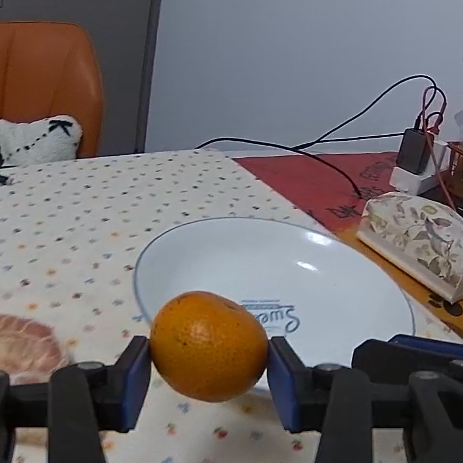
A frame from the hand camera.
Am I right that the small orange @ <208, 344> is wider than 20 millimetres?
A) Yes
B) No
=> A) Yes
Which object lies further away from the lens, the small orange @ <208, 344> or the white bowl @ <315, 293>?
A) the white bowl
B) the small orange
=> A) the white bowl
